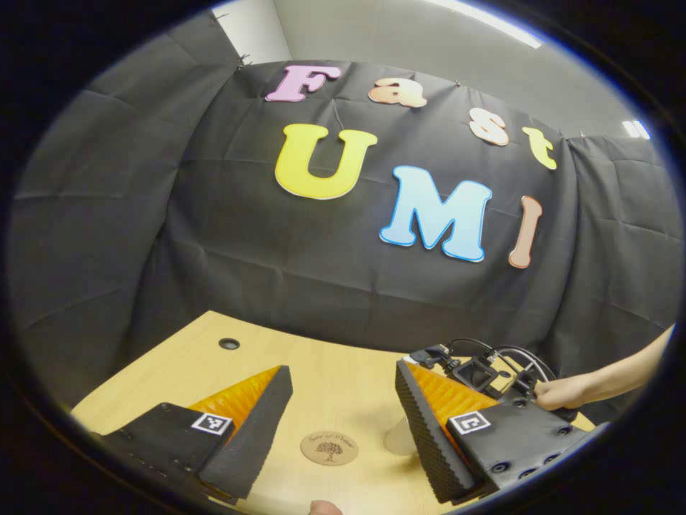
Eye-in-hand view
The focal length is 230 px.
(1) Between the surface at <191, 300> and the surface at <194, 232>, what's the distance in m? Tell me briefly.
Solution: Straight line: 0.313 m.
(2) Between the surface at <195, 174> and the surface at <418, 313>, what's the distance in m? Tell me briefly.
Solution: Straight line: 1.088 m.
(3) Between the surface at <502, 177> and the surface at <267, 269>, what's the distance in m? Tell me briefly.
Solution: Straight line: 1.052 m.
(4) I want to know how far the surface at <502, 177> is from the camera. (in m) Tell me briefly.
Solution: Roughly 0.754 m from the viewpoint.
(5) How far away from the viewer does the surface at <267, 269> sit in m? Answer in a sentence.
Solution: The surface at <267, 269> sits about 0.781 m away.
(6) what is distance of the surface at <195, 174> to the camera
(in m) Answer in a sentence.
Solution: It's roughly 0.761 m from the lens.
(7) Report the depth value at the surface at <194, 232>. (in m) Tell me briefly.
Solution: 0.767 m from the camera.
